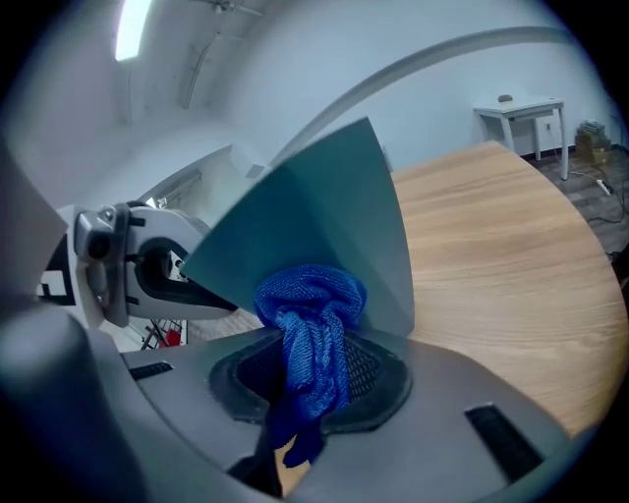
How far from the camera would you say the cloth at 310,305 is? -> approximately 9.4 cm
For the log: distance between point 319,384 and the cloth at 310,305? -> approximately 4.7 cm
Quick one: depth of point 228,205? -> approximately 359.4 cm
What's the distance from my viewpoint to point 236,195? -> approximately 324.0 cm
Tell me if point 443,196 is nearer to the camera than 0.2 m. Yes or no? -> no
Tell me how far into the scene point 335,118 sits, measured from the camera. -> approximately 151.4 cm
